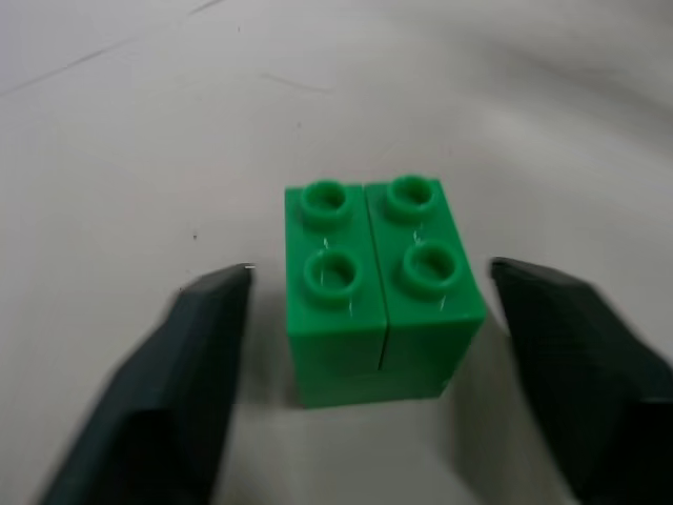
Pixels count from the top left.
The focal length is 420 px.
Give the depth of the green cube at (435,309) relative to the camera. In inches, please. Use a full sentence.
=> The distance from the camera to the green cube at (435,309) is 2.8 in.
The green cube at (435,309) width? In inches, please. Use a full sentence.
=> The breadth of the green cube at (435,309) is about 0.7 in.
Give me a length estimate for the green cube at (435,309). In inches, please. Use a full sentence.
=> From one end to the other, the green cube at (435,309) is roughly 1.6 in.
